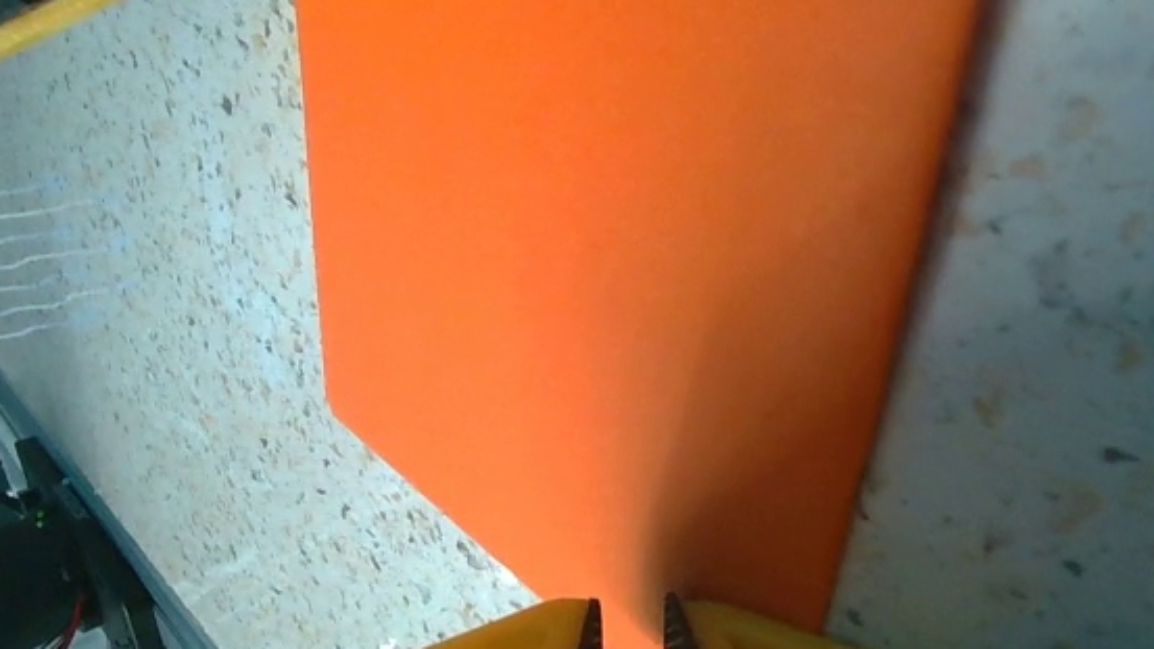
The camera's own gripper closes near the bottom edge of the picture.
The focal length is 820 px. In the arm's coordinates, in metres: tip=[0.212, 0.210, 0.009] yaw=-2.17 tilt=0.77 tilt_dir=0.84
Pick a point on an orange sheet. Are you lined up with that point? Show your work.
Orange sheet: at (633, 71)
Spot straight below the gripper: (662, 620)
Gap right in the picture ≈ -0.002 m
Gap up in the picture ≈ 0.062 m
Picture right, in the arm's axes = (cos(yaw), sin(yaw)) = (cos(-2.17), sin(-2.17)) = (-0.564, -0.826)
Picture up, in the arm's axes = (-sin(yaw), cos(yaw)) = (0.826, -0.564)
Move = gap right · picture right + gap up · picture up = -0.002 · (-0.564, -0.826) + 0.062 · (0.826, -0.564) = (0.052, -0.033) m
Target = tip + move = (0.212, 0.210) + (0.052, -0.033) = (0.264, 0.177) m
Length of the move = √(0.052² + (-0.033)²) = 0.062 m
Lined up (within 0.02 m)? 0.062 ≥ 0.02, so no
